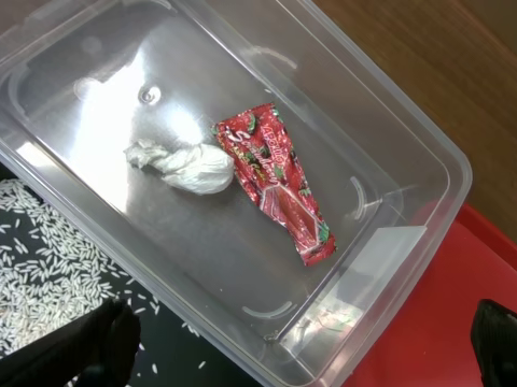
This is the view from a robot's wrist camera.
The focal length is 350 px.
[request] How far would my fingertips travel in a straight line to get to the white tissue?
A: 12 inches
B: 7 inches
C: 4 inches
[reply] B: 7 inches
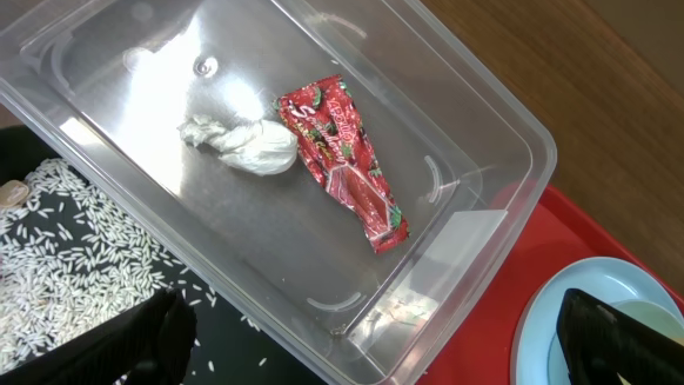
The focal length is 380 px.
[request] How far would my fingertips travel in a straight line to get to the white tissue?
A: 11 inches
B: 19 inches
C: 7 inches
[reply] C: 7 inches
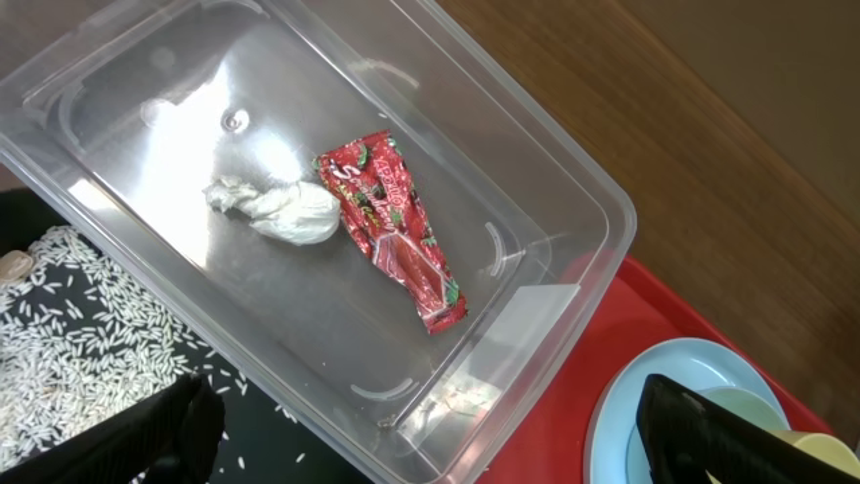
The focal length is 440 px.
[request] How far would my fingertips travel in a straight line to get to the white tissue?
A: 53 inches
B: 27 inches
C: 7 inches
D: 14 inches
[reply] C: 7 inches
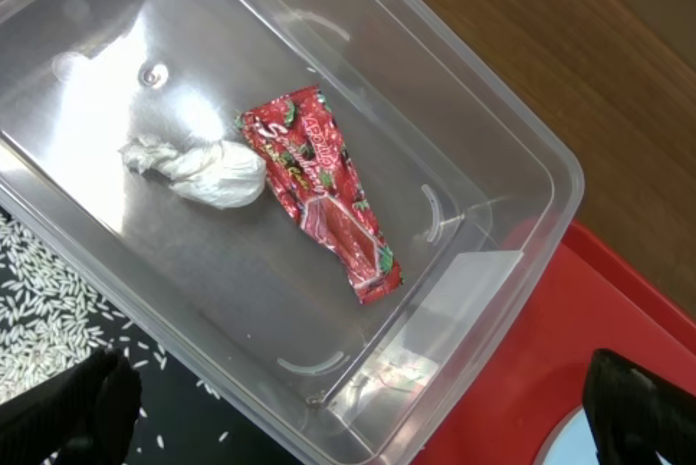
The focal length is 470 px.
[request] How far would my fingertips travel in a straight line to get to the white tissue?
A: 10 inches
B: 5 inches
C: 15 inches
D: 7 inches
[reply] D: 7 inches
